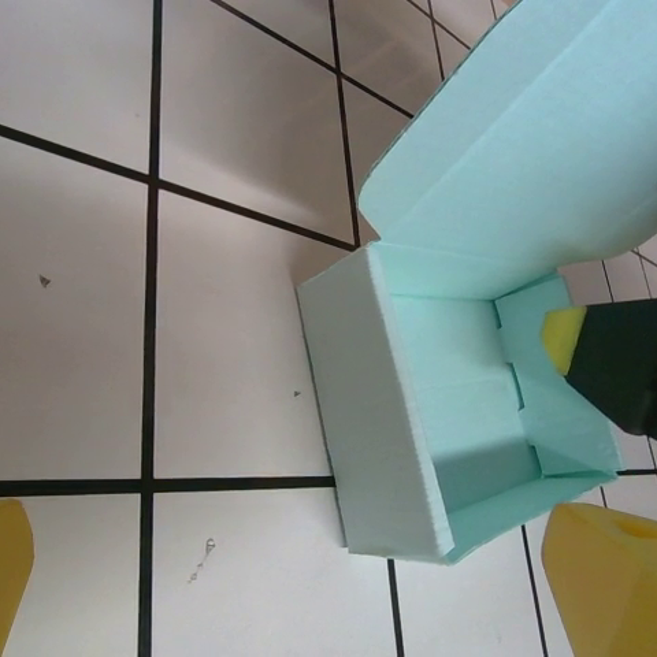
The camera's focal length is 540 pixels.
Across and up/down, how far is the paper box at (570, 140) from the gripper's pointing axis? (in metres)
0.086 to the right, 0.052 up
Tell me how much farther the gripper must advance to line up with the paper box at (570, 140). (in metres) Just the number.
0.104
